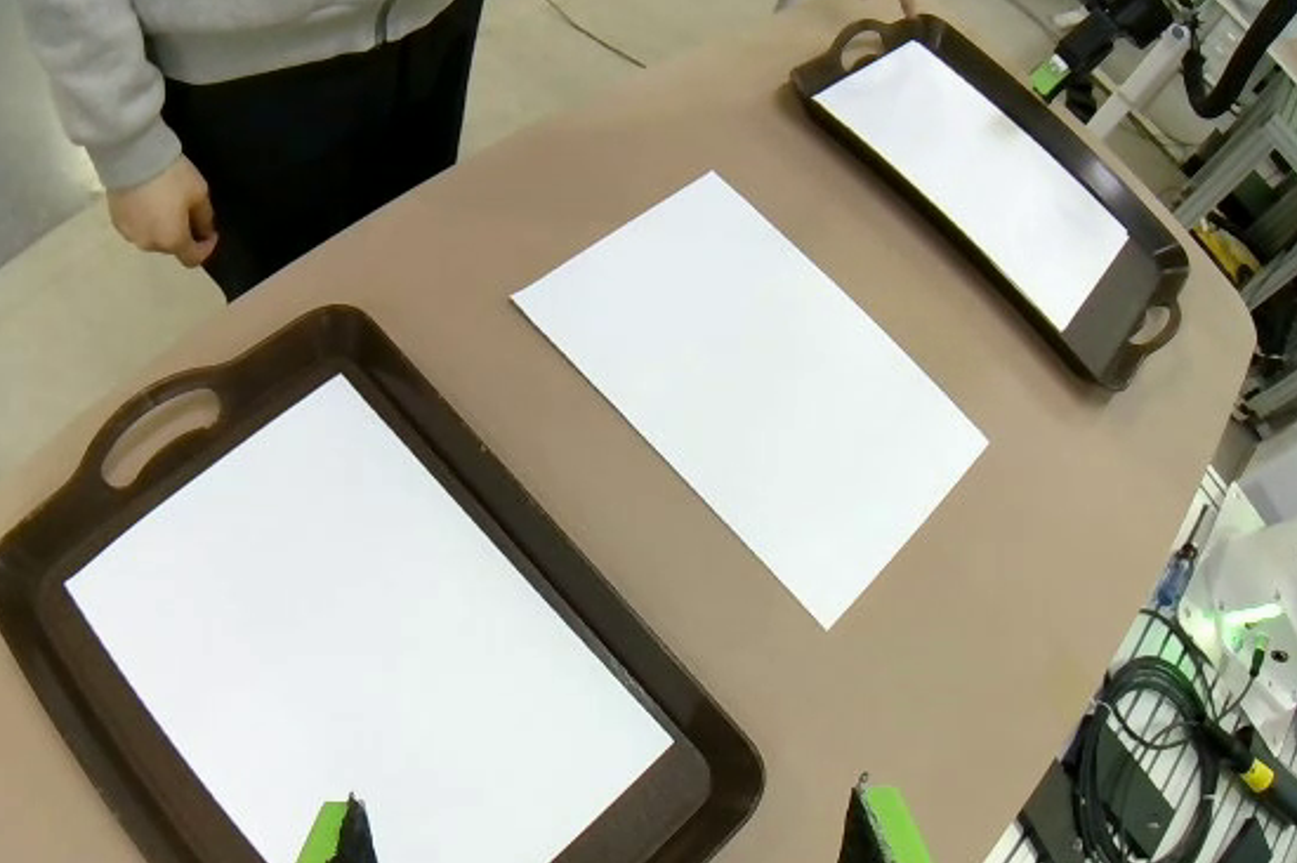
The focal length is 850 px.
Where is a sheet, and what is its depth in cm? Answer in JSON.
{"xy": [722, 343], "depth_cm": 56.5}
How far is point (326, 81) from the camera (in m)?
0.606
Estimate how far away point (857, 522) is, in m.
0.544
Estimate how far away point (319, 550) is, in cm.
46.7
